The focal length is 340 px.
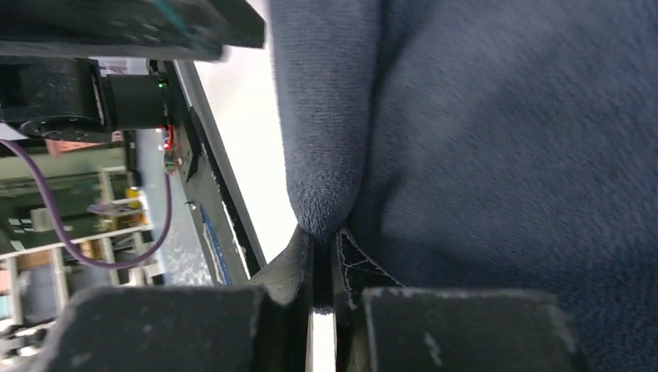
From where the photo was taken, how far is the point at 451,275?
0.121 metres

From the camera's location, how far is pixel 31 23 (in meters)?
0.097

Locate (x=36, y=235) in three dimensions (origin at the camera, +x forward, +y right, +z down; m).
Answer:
(3.632, -3.182, 0.533)

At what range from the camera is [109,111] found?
1.155 ft

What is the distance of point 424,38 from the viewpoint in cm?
11.3

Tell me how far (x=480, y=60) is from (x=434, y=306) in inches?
3.58

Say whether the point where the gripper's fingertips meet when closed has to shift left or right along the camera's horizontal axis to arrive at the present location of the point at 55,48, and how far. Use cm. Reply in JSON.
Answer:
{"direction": "left", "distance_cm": 7.9}

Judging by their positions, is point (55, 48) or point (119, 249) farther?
point (119, 249)

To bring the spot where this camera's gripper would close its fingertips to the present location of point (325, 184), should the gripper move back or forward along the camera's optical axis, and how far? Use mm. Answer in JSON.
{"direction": "back", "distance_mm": 25}

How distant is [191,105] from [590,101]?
35.5cm

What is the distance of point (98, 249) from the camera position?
322.3 cm

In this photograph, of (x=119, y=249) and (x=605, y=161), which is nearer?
(x=605, y=161)

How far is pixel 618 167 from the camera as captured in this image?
79 mm

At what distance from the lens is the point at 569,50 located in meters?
0.083

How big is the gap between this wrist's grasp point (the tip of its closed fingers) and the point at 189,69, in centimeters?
28.0

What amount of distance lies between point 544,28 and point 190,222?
0.431 metres

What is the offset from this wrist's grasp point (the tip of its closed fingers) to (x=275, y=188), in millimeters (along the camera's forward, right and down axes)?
(78, -34, -16)

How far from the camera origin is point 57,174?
378.0cm

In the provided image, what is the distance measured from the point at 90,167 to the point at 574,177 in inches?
189.86

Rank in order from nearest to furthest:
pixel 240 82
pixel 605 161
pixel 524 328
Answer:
pixel 524 328 → pixel 605 161 → pixel 240 82

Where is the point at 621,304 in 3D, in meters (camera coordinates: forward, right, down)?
(0.083, 0.074, 0.029)

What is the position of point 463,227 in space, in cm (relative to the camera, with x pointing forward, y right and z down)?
(11.4, 4.7, 1.4)

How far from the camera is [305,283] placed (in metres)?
0.080

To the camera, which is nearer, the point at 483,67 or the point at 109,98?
the point at 483,67

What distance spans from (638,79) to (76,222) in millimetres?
4647

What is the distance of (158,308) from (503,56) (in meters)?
0.104

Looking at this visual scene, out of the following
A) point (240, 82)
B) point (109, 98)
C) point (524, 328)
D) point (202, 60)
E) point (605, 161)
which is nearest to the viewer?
point (524, 328)
